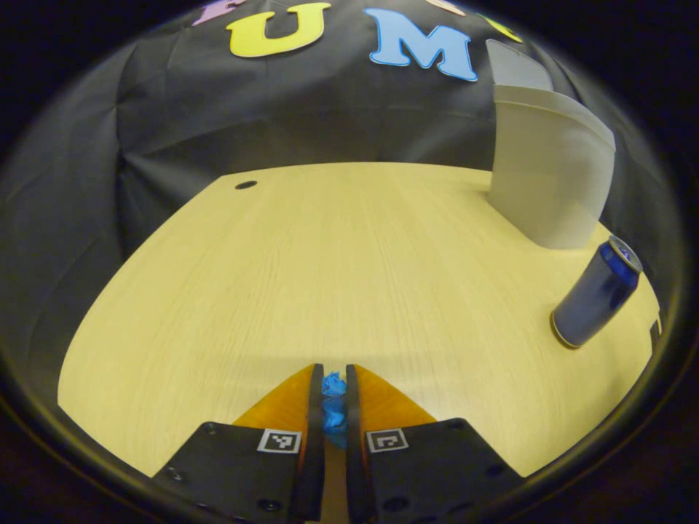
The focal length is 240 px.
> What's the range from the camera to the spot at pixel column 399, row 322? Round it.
about 9 inches
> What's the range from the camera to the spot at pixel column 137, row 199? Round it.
about 25 inches
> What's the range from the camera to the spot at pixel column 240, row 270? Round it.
about 11 inches
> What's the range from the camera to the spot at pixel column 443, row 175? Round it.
about 23 inches
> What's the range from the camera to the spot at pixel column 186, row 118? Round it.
about 19 inches
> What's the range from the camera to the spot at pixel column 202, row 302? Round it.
about 9 inches
